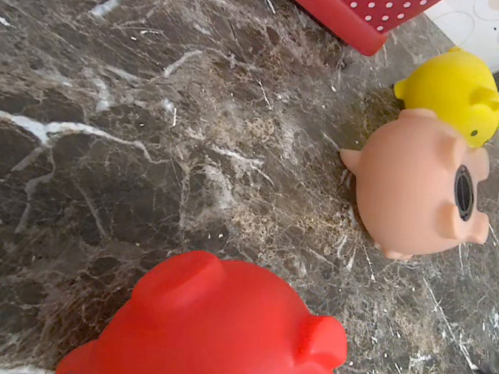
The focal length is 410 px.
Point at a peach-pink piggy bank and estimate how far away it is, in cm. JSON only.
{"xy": [418, 170], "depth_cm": 32.3}
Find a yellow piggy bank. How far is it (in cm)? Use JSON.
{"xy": [450, 86], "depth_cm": 45.4}
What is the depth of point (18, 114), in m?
0.206
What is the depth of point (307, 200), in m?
0.343
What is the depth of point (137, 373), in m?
0.142
